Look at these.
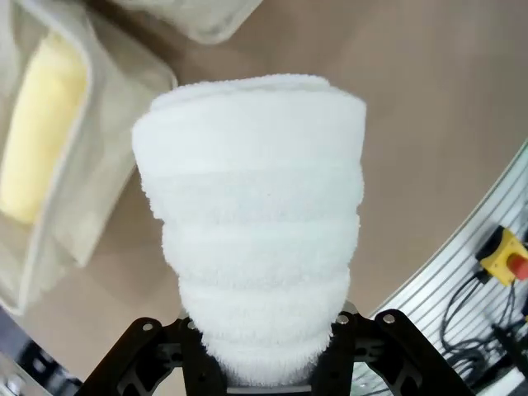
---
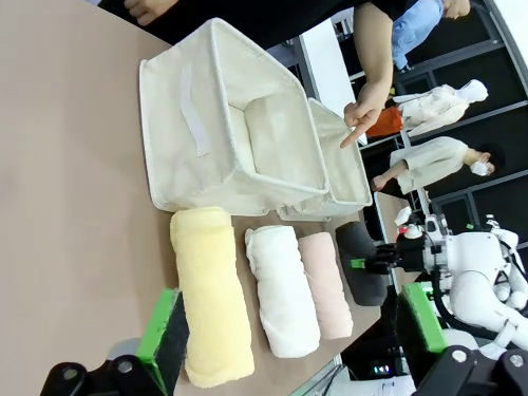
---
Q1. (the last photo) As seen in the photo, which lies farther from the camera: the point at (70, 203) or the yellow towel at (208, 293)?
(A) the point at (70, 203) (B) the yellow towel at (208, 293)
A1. B

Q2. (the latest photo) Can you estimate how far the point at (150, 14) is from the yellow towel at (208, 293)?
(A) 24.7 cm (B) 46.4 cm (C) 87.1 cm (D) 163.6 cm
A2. B

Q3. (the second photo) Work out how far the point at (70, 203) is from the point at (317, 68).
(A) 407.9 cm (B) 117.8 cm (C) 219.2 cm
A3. B

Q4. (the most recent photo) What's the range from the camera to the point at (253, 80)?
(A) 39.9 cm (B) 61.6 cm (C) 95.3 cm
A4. B

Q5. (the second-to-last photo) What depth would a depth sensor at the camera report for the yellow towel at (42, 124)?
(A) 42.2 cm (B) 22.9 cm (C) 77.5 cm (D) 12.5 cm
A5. B

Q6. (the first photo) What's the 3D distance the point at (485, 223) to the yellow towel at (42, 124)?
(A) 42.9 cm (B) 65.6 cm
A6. B

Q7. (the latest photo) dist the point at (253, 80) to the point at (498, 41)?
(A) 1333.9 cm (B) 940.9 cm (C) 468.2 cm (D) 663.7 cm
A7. C

